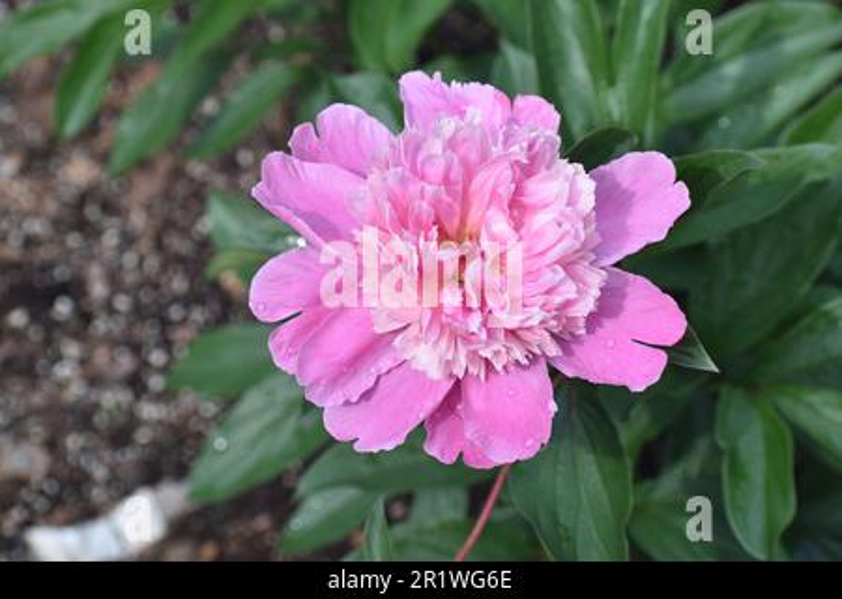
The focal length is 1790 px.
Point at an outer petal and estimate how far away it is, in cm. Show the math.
Pixel: (388, 409)
Edges: (333, 435), (453, 379)
Span in pixels = √((453 - 333)² + (435 - 379)²) = 132 px
Actual span ≈ 4.0 cm
Distance = focal length · actual span / span in pixels = 1790 · 4.0 / 132 = 54.2 cm
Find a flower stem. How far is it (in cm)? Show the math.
Pixel: (483, 515)
Edges: (461, 560), (509, 465)
Span in pixels = √((509 - 461)² + (560 - 465)²) = 106 px
Actual span ≈ 3.7 cm
Distance = focal length · actual span / span in pixels = 1790 · 3.7 / 106 = 62.5 cm
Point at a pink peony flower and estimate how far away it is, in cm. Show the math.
Pixel: (466, 206)
Edges: (268, 262), (672, 300)
Span in pixels = √((672 - 268)² + (300 - 262)²) = 406 px
Actual span ≈ 12.4 cm
Distance = focal length · actual span / span in pixels = 1790 · 12.4 / 406 = 54.7 cm
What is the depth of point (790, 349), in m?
0.665
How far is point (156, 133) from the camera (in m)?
0.856
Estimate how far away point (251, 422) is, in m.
0.774
